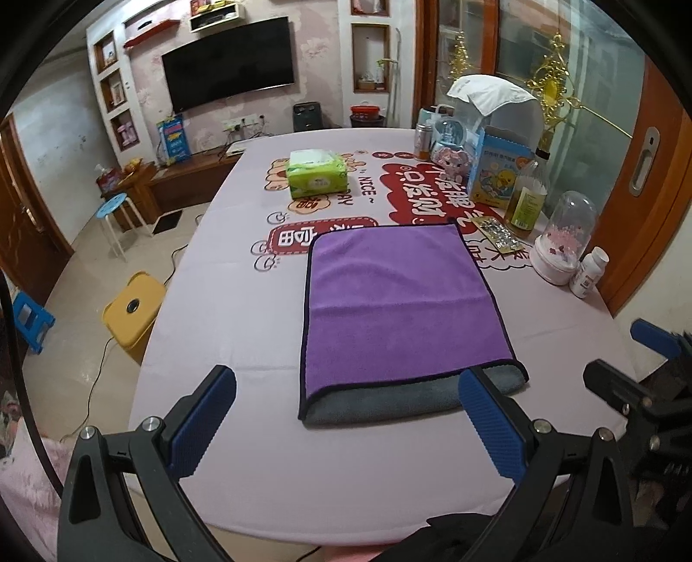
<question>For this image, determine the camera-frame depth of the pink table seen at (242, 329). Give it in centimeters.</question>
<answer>It's roughly 37.2 centimeters from the lens.</answer>
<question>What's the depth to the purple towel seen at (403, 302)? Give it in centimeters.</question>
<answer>The depth is 38.8 centimeters.</answer>
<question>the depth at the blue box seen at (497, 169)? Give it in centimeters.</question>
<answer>Maybe 48.4 centimeters.</answer>
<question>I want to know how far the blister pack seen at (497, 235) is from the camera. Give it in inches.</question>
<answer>Its depth is about 18.8 inches.</answer>
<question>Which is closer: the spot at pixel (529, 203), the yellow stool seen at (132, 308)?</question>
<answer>The spot at pixel (529, 203) is closer to the camera.</answer>
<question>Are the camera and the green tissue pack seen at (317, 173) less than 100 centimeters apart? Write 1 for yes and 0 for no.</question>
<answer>1</answer>
